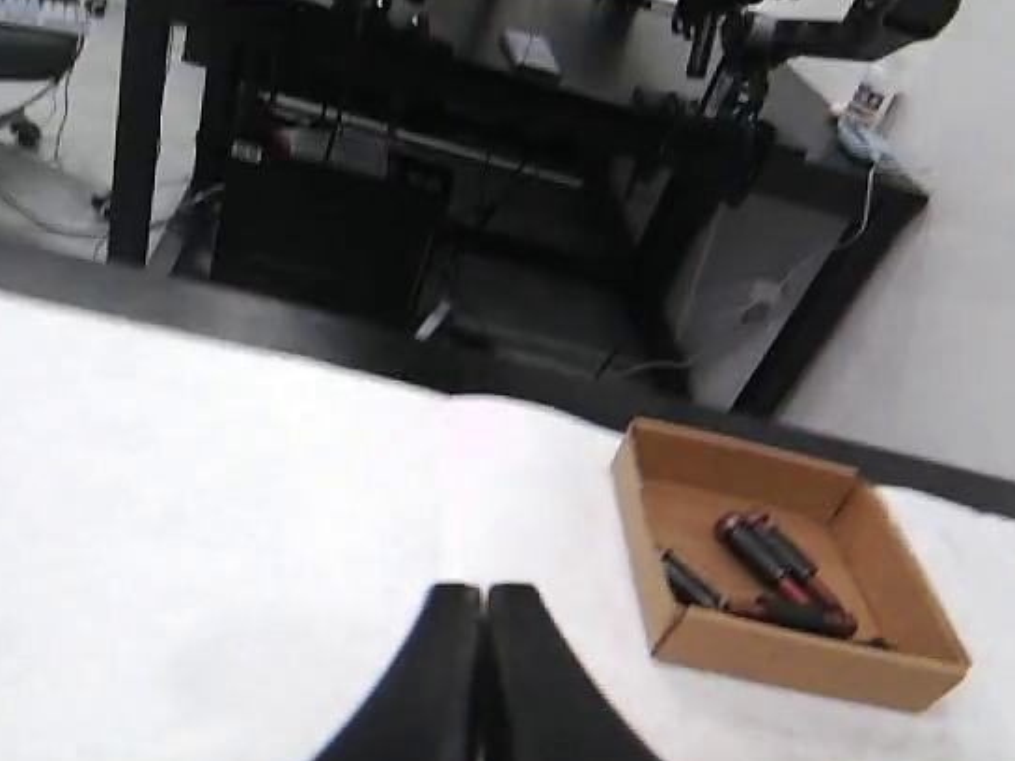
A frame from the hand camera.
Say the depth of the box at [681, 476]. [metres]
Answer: Depth: 0.571 metres.
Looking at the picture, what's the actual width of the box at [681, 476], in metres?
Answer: About 0.170 metres.
